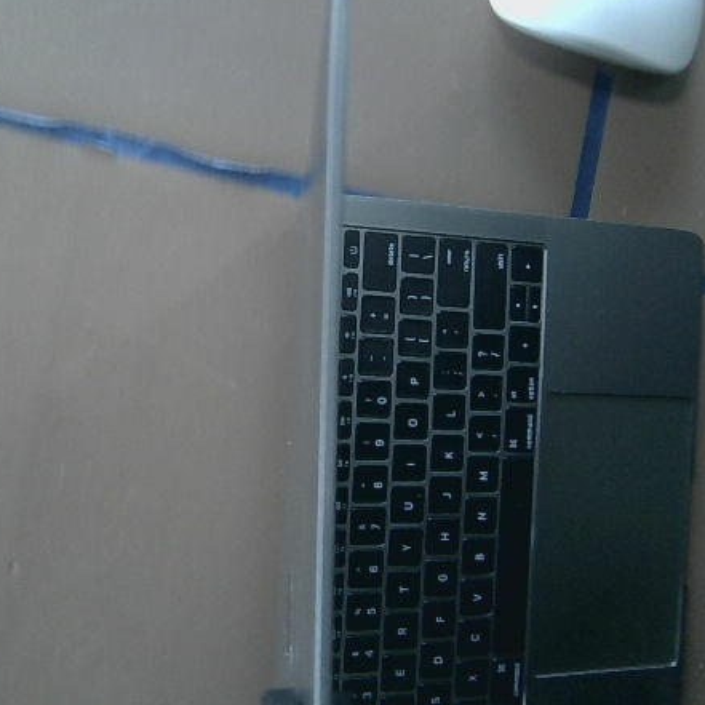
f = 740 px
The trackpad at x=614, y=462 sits 352 millimetres from the camera.
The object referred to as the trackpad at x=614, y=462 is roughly 128 millimetres long.
